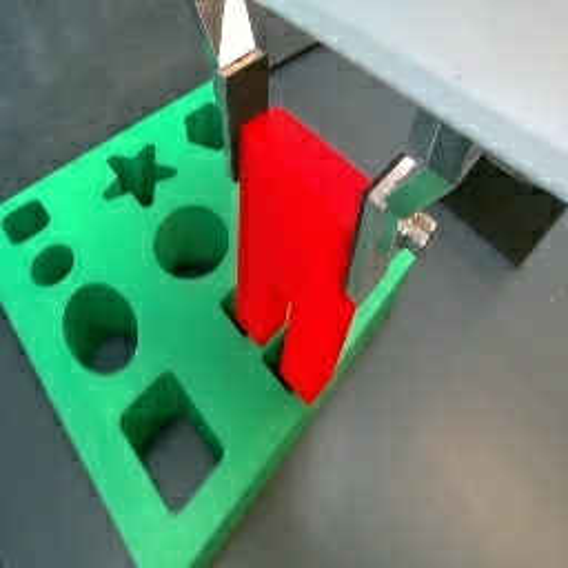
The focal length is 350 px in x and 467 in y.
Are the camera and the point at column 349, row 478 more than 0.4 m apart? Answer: No
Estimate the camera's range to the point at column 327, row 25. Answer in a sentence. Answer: The depth at the point at column 327, row 25 is 0.076 m.
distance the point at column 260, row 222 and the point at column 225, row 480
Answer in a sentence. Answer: The segment joining the point at column 260, row 222 and the point at column 225, row 480 has a length of 0.101 m.
